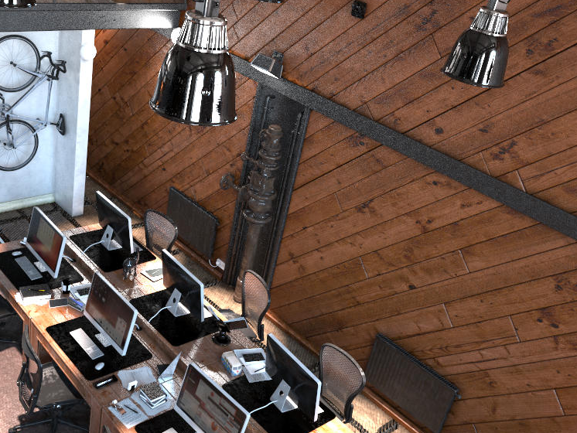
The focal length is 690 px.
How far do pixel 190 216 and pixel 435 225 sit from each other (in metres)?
3.72

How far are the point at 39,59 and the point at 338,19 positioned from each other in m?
4.06

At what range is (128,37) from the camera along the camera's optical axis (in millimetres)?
9469

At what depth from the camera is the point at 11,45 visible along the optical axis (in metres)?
8.50

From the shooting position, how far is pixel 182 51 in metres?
3.23

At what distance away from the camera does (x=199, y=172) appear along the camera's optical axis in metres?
8.96

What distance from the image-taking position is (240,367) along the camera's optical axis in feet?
20.8

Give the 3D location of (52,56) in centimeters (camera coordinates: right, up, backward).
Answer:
(-313, 213, -898)

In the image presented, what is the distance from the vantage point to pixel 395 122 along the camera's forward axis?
21.9 feet

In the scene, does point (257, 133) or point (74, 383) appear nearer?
point (74, 383)

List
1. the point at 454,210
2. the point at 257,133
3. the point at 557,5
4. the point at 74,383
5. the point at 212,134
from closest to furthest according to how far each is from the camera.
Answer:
the point at 557,5 < the point at 74,383 < the point at 454,210 < the point at 257,133 < the point at 212,134

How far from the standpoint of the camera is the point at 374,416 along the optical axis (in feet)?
24.1

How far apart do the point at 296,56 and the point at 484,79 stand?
2987mm

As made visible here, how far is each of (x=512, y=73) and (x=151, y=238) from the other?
4532 mm

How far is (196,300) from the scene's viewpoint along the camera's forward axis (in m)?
6.68

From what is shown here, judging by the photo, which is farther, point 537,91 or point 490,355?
point 490,355

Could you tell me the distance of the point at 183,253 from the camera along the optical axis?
946cm

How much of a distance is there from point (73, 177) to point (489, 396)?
6.09 meters

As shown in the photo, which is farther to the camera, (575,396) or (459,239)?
(459,239)

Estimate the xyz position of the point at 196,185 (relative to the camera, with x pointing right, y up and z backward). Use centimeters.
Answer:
(-123, 42, -907)

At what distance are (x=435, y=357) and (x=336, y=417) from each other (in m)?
1.35

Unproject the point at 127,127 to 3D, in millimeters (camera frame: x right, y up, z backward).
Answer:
(-2361, 1297, -9947)

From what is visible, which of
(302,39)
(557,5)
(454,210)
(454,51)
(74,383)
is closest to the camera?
(454,51)
